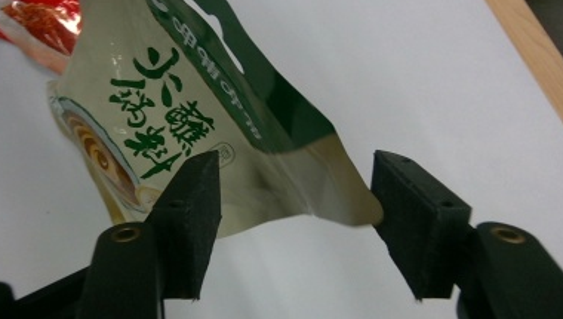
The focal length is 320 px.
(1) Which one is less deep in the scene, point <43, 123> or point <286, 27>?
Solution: Point <43, 123>.
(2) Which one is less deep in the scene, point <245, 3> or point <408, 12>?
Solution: Point <245, 3>.
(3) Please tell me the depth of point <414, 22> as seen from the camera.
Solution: 30.3 centimetres.
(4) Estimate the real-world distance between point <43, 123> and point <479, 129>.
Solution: 33.9 centimetres.
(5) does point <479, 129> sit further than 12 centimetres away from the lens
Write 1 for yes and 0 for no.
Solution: 1
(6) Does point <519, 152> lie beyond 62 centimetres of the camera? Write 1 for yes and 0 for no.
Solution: 0
